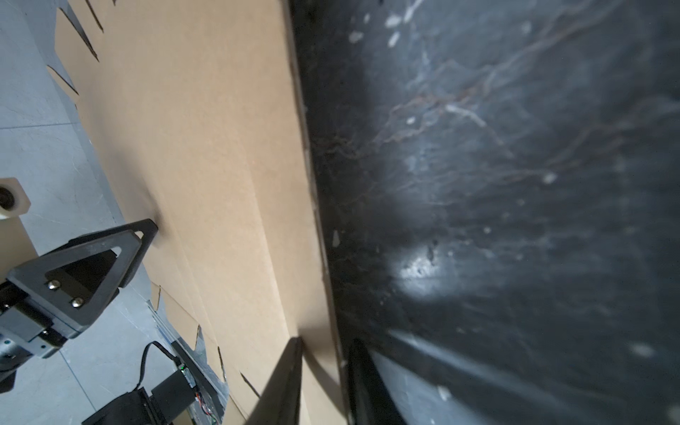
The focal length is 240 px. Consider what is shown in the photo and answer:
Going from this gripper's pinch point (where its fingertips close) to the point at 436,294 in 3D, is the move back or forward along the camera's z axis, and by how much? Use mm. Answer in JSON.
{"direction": "back", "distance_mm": 23}

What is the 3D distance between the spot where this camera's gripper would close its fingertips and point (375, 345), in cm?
2.2

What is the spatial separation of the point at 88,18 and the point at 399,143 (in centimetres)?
23.3

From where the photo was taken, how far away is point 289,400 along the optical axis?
0.06 metres

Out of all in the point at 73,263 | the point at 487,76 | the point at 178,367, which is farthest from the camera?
the point at 178,367

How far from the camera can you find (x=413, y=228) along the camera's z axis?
0.07 metres

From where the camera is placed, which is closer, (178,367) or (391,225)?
(391,225)

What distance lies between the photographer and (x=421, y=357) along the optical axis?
83mm

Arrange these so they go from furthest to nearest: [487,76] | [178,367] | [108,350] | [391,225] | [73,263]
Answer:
[108,350]
[178,367]
[73,263]
[391,225]
[487,76]

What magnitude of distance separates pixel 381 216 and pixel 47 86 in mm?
778

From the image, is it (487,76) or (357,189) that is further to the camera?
(357,189)

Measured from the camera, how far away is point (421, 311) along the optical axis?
0.08m

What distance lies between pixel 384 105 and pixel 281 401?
0.08m

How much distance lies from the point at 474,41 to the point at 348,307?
8.9cm

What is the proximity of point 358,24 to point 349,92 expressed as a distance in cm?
1.5

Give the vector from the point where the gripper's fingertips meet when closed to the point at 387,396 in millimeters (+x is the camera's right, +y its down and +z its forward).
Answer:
(18, -3, -29)

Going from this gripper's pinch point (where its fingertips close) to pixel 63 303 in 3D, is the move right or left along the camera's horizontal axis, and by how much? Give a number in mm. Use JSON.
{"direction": "left", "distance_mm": 214}

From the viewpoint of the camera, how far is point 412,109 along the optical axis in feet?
0.19

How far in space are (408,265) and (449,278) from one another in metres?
0.01

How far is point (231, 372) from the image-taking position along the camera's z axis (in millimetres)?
252

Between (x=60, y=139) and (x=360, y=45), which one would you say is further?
(x=60, y=139)

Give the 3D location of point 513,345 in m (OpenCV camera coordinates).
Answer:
(0.049, 0.032, 0.062)

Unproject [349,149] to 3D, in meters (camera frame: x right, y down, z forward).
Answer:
(0.007, -0.019, 0.075)

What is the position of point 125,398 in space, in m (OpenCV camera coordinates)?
(-0.330, 0.287, 0.393)

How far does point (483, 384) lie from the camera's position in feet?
0.23

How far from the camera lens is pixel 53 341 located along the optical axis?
198 millimetres

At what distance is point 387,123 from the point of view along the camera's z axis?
6.4cm
